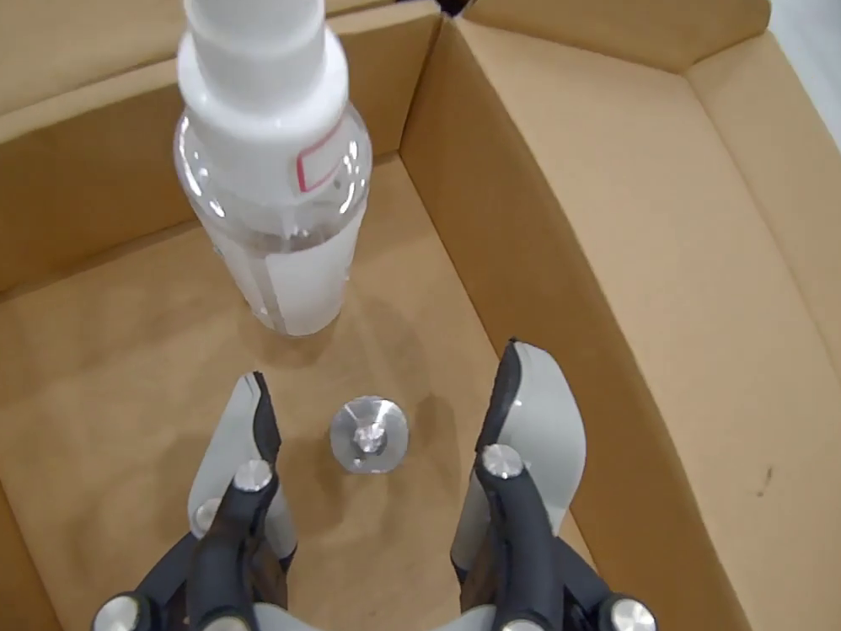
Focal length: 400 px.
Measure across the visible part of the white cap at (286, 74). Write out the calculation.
True size ~ 2.6 cm
Edge pixels: (179, 74), (347, 74)
Size in the image = 347 - 179 = 168 px
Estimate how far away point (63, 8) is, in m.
0.174
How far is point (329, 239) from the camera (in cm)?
9.0
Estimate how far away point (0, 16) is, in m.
0.169
